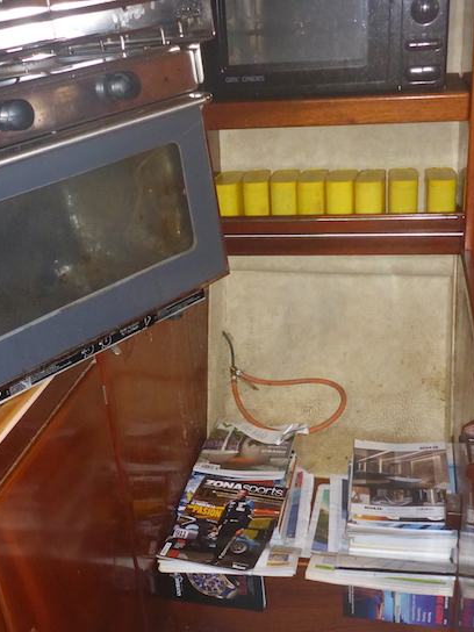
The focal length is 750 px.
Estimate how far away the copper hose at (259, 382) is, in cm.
194.0
